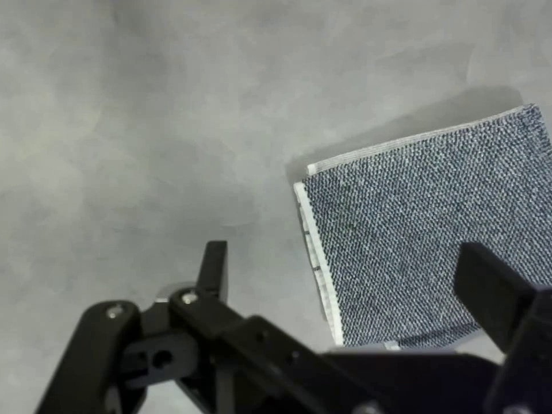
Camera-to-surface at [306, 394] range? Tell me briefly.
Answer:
It's roughly 2.9 inches from the lens.
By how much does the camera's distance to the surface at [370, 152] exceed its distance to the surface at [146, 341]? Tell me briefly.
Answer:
Depth difference is 10.4 inches.
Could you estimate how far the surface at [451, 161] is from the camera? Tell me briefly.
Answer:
That's 13.6 inches.
